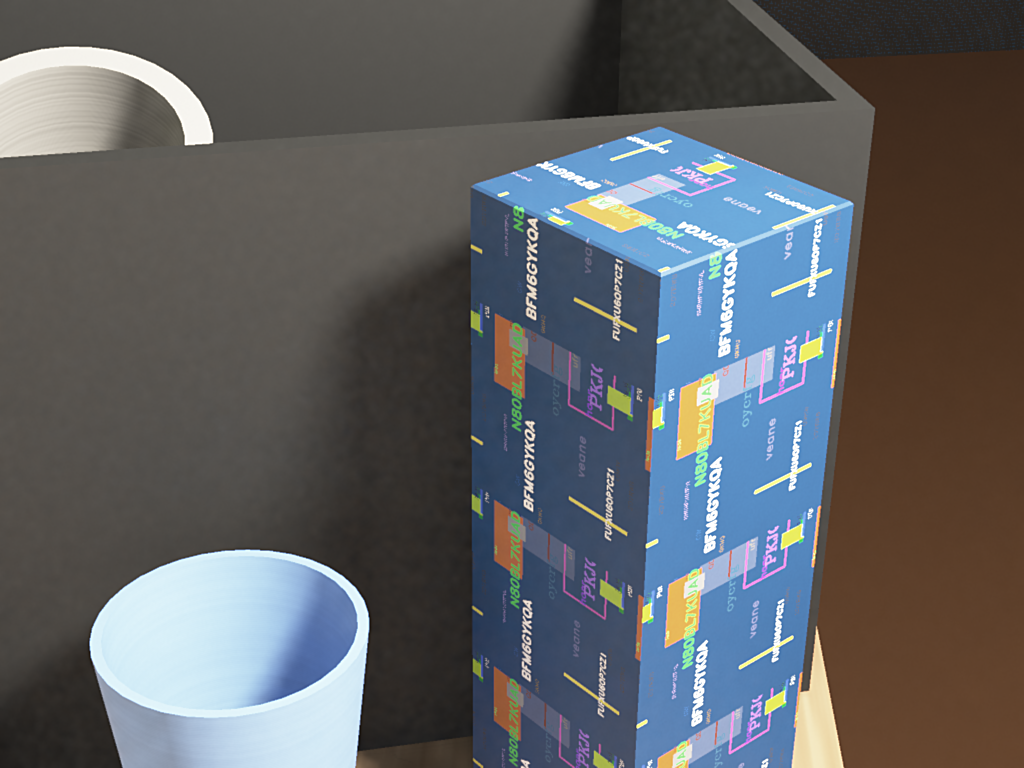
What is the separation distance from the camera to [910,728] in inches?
80.85

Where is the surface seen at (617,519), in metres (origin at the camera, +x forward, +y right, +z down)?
(0.459, 0.028, 0.036)

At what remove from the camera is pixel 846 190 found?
1.750 ft

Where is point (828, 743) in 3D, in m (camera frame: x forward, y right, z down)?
(0.605, 0.110, 0.124)

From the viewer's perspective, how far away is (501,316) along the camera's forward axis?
47.1 centimetres

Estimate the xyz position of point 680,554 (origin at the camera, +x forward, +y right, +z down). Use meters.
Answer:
(0.464, 0.045, 0.045)

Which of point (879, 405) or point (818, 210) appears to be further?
point (879, 405)

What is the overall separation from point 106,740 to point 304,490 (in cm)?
11.2

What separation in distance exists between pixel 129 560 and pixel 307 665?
66 millimetres

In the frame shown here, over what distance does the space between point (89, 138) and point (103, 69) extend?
0.037 m

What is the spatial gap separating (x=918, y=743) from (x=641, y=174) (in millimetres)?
1688

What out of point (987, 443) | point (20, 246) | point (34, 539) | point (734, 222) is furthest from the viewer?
point (987, 443)

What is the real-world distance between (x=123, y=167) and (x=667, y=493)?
17.4 cm

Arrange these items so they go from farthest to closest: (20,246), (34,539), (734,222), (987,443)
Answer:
(987,443), (34,539), (20,246), (734,222)

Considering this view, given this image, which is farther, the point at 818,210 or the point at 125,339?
the point at 125,339

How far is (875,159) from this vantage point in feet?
11.945

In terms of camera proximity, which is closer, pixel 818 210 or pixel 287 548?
pixel 818 210

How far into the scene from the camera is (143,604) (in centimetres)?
50.9

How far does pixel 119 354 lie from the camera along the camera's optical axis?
0.509 m

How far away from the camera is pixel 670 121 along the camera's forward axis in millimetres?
511

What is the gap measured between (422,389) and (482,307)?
66 millimetres

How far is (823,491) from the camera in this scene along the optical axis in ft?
1.924

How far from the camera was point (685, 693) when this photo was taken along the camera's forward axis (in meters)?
0.491
